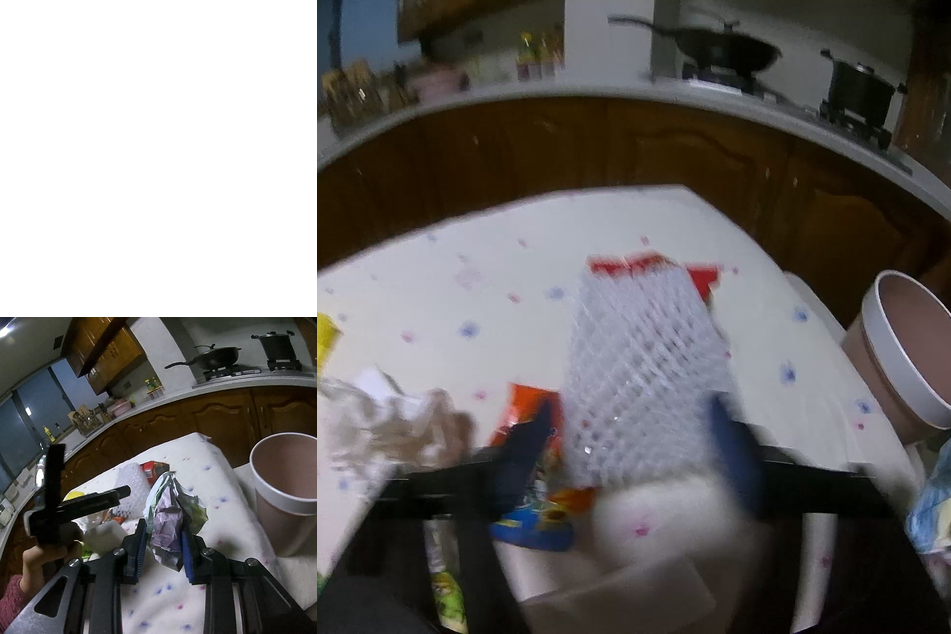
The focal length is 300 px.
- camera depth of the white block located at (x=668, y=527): 13.0 centimetres
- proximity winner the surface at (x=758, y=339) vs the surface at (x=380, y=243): the surface at (x=758, y=339)
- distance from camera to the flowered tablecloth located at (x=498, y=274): 24.9 centimetres
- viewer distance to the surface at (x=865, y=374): 23.7 centimetres
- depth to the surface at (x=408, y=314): 21.2 centimetres
